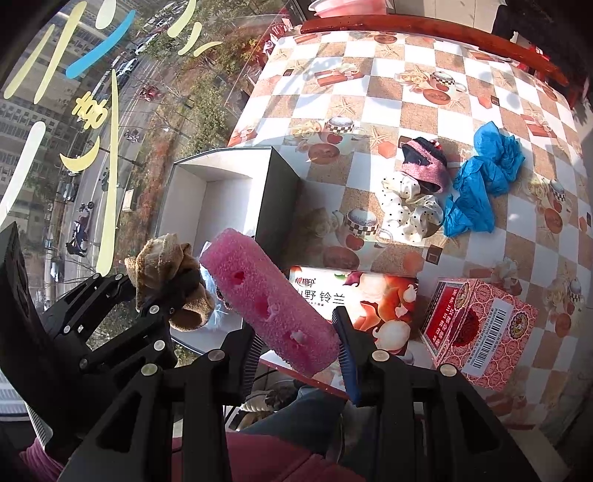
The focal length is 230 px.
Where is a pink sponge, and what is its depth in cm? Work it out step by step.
Pixel: (269, 302)
Edges: (248, 323), (291, 284)
Apparent size = sqrt((291 - 248)**2 + (323 - 284)**2) = 58 px
Actual size ~ 2.6 cm
Depth = focal length * actual size / apparent size = 230 * 2.6 / 58 = 10.3 cm
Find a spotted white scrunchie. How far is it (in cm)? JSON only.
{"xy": [410, 211], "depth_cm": 25.9}
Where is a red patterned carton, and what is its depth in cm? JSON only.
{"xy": [482, 330], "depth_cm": 12.3}
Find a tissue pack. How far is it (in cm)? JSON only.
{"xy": [374, 308], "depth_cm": 23.3}
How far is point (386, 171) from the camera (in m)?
0.306
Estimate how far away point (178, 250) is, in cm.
13.7
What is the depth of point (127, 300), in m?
0.135
